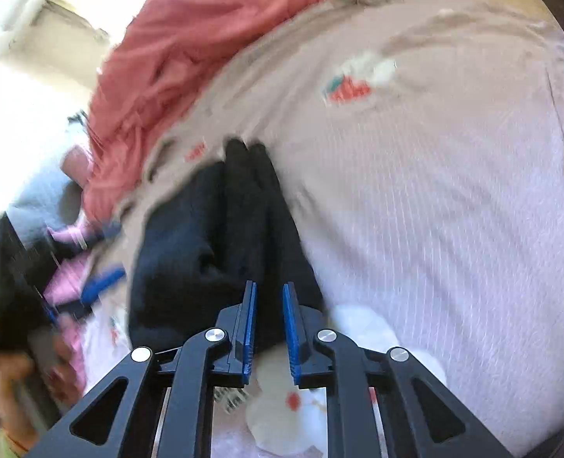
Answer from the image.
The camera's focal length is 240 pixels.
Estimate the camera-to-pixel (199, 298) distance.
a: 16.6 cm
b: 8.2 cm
a
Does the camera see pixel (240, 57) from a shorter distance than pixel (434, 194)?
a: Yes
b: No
b
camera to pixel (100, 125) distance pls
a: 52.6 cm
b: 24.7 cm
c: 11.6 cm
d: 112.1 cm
a
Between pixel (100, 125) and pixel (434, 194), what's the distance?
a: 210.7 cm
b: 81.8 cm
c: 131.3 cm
b
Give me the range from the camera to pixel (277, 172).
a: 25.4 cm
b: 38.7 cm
a
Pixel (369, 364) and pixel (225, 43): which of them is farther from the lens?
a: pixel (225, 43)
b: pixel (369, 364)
a
